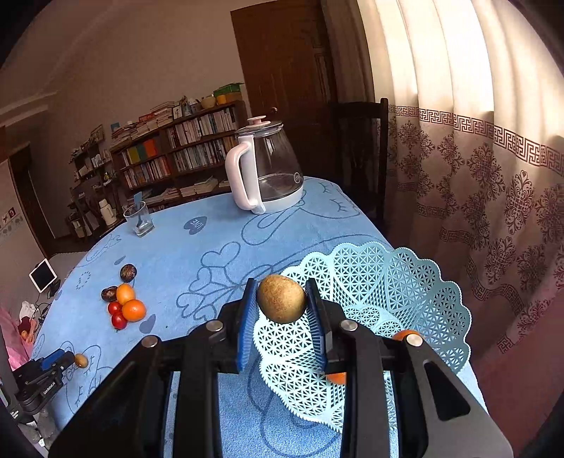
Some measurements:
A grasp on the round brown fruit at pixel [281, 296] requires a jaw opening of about 2.6 centimeters.
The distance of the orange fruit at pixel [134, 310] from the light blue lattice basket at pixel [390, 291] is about 35.8 centimeters.
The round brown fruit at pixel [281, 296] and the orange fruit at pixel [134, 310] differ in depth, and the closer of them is the round brown fruit.
